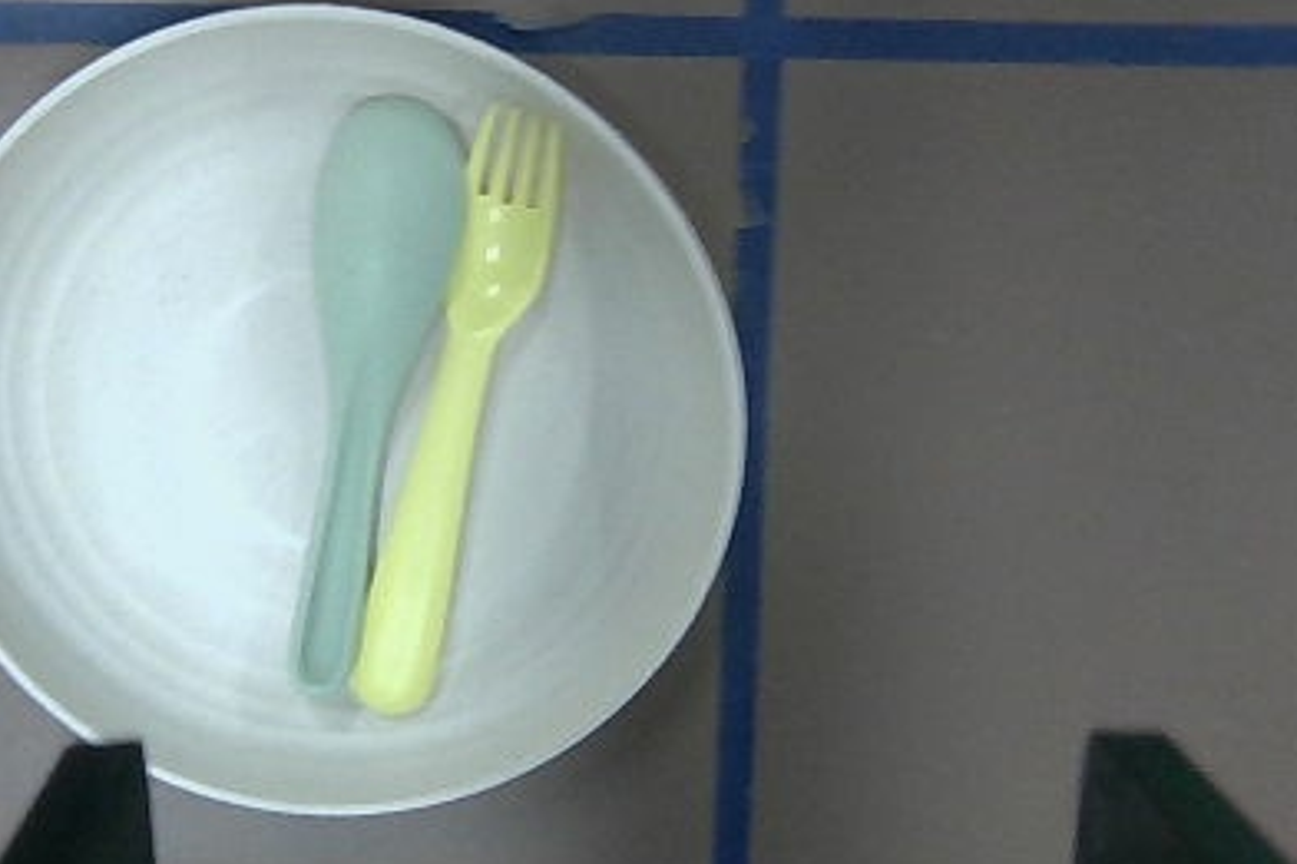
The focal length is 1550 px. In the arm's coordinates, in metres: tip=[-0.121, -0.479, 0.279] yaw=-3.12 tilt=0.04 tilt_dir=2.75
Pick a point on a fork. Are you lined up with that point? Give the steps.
Fork: at (514, 167)
Spot straight below the gripper: (535, 341)
Gap right in the picture ≈ -0.005 m
Gap up in the picture ≈ 0.047 m
Picture right, in the arm's axes = (cos(yaw), sin(yaw)) = (cos(-3.12), sin(-3.12)) = (-1.000, -0.022)
Picture up, in the arm's axes = (-sin(yaw), cos(yaw)) = (0.022, -1.000)
Move = gap right × picture right + gap up × picture up = -0.005 × (-1.000, -0.022) + 0.047 × (0.022, -1.000) = (0.006, -0.047) m
Target = tip + move = (-0.121, -0.479) + (0.006, -0.047) = (-0.115, -0.526) m
Length of the move = √(0.006² + (-0.047)²) = 0.047 m
Lined up (within 0.02 m)? 0.047 ≥ 0.02, so no
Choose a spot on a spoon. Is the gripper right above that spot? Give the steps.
Spoon: at (388, 210)
Spot straight below the gripper: (535, 341)
Gap right in the picture ≈ -0.035 m
Gap up in the picture ≈ 0.037 m
Picture right, in the arm's axes = (cos(yaw), sin(yaw)) = (cos(-3.12), sin(-3.12)) = (-1.000, -0.022)
Picture up, in the arm's axes = (-sin(yaw), cos(yaw)) = (0.022, -1.000)
Move = gap right × picture right + gap up × picture up = -0.035 × (-1.000, -0.022) + 0.037 × (0.022, -1.000) = (0.036, -0.036) m
Target = tip + move = (-0.121, -0.479) + (0.036, -0.036) = (-0.085, -0.515) m
Length of the move = √(0.036² + (-0.036)²) = 0.051 m
Lined up (within 0.02 m)? 0.051 ≥ 0.02, so no
